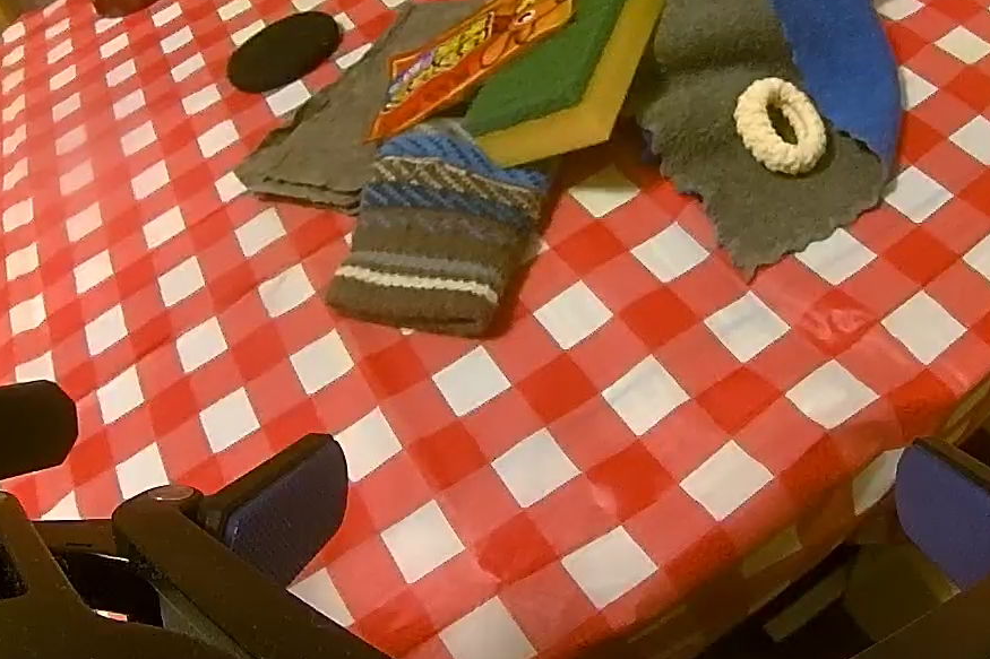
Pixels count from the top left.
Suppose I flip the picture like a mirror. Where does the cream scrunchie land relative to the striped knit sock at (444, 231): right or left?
left

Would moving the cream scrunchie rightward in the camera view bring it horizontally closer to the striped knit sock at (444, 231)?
no

